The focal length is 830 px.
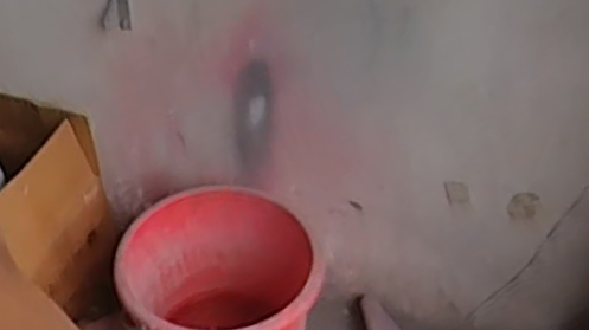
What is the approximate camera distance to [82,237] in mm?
1699

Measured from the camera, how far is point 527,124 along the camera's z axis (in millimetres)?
1465

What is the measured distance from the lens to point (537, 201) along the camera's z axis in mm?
1510

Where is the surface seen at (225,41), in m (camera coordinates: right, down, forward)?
(-0.127, -0.225, 1.510)

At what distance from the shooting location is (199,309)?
1.780 metres

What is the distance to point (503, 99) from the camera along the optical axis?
4.819ft

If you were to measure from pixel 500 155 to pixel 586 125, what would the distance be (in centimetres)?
18.1

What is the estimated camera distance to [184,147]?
5.558 feet

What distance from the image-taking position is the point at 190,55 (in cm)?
154.8

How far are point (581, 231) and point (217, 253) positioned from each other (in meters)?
0.696

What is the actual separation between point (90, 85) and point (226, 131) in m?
0.295

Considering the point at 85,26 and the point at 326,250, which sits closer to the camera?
the point at 85,26

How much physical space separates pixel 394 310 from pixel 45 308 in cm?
161.2

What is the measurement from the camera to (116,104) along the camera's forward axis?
166.8 cm

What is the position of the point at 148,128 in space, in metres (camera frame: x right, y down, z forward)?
(-0.301, -0.076, 1.687)

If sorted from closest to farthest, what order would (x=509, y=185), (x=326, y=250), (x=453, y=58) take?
(x=453, y=58) < (x=509, y=185) < (x=326, y=250)

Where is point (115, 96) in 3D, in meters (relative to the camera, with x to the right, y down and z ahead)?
(-0.362, -0.139, 1.651)

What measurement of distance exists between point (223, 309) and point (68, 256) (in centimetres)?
36.3

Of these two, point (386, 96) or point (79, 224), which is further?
point (79, 224)

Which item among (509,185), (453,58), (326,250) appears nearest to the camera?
(453,58)

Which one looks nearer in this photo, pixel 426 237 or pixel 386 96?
pixel 386 96

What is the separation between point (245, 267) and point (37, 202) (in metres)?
0.463

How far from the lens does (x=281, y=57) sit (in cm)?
149.0
